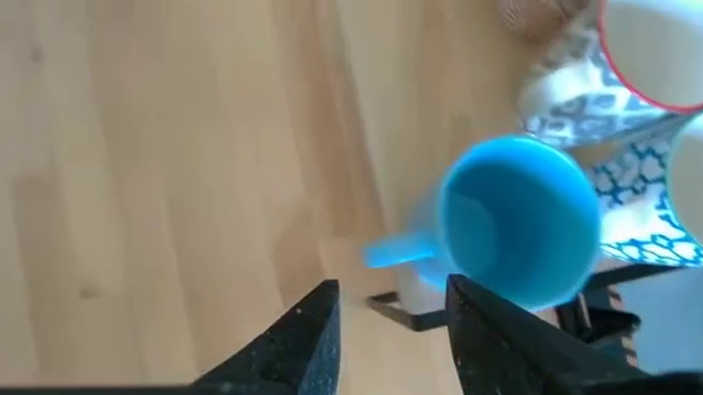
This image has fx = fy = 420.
(1) Which way would a fan aimed from the handle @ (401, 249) at the mug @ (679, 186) push the air, right or left as seen by the camera?
Solution: Right
(2) Which piece, left or right, would the mug land in if the picture were sliced top to bottom at a point between the handle and the mug?
Solution: Right
(3) Which side of centre, right or left, is the only one the cup is present in?
Solution: Right
